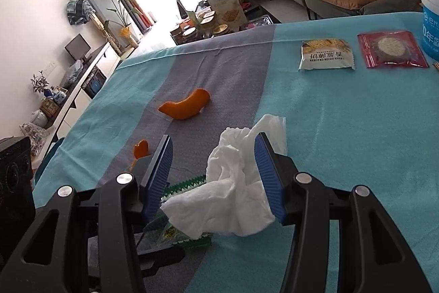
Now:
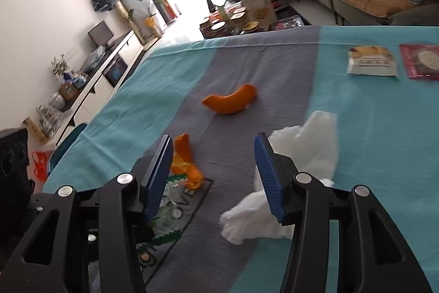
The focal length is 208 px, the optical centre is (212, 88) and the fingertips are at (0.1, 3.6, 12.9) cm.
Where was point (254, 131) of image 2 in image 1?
[205, 134]
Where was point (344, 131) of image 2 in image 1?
[294, 129]
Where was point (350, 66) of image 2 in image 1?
[301, 62]
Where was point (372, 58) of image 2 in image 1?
[324, 52]
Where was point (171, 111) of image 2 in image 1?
[134, 120]
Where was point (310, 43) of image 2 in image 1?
[264, 42]
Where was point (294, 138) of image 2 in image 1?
[243, 139]
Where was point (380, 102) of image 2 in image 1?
[333, 96]
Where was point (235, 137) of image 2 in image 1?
[189, 141]
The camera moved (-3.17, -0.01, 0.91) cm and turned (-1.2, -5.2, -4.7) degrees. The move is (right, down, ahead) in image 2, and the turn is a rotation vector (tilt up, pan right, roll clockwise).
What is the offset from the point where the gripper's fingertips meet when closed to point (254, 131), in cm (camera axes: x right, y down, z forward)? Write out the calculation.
Same point in image 1: (205, 134)
Lens distortion: small
Corrected for the turn = (205, 134) rotated by (1.2, 5.2, 4.7) degrees = (220, 130)
Disparity in x = 220 - 254 = -34 px
Pixels from centre = 220 - 212 = 8 px
Depth = (focal length * move right - pixels from centre * move ahead) / disparity = (208 * (-3.17) - 8 * 0.91) / (-34) = (-659.36 - 7.28) / (-34) = -666.64 / (-34) = 19.6 cm
Right of the camera ~ 4.0 cm
Down from the camera ~ 4.2 cm
From the fingertips = (right, down, depth) - fingertips = (4.0, 4.2, 19.6) - (0.1, 3.6, 12.9) = (3.9, 0.6, 6.7) cm
Between the fingers? no
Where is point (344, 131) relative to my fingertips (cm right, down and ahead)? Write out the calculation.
Same point in image 1: (294, 129)
Lens distortion: too large to triangulate
Depth by eye ~ 14.6 cm
Right of the camera ~ 11.1 cm
Down from the camera ~ 3.7 cm
From the fingertips = (right, down, depth) - fingertips = (11.1, 3.7, 14.6) - (0.1, 3.6, 12.9) = (11.0, 0.1, 1.7) cm
Between the fingers? no
